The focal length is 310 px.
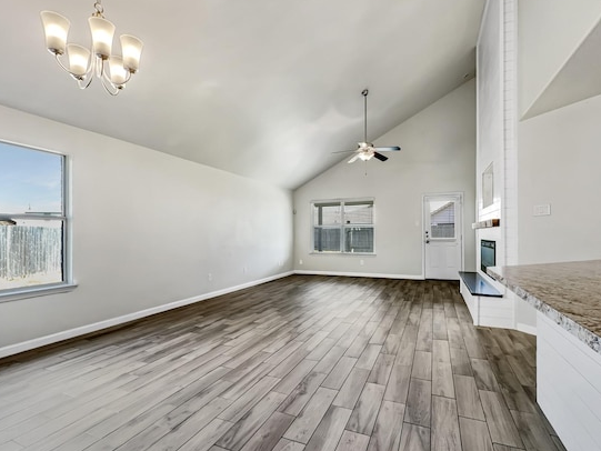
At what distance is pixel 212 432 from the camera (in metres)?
1.94

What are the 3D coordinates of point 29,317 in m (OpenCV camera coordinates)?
(-2.78, 0.93, 3.35)

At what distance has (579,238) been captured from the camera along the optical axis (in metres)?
3.02

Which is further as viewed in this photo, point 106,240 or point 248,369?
point 106,240

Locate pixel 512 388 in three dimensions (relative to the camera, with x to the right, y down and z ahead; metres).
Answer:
(1.62, 1.23, 2.31)

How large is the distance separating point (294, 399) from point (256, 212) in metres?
5.05

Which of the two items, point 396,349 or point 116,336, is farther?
point 116,336

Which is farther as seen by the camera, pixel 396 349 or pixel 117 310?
pixel 117 310

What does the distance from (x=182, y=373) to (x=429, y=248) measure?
241 inches

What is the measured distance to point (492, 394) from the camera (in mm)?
2234

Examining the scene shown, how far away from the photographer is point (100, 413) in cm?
219

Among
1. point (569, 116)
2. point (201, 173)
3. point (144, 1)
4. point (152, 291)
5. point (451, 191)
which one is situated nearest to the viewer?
point (144, 1)

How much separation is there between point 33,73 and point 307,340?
12.1 feet

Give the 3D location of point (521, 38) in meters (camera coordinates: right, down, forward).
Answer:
(2.57, -2.18, 3.38)

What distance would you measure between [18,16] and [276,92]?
105 inches

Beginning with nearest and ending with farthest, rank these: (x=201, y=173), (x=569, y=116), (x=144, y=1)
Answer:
(x=144, y=1), (x=569, y=116), (x=201, y=173)

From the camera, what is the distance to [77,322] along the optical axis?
147 inches

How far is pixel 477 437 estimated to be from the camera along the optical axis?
1.80 m

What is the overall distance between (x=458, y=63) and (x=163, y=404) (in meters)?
6.94

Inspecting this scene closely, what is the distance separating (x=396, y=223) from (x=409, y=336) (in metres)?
4.35

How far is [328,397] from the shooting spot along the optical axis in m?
2.28

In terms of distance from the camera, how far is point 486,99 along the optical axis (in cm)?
465

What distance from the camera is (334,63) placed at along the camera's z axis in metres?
4.23
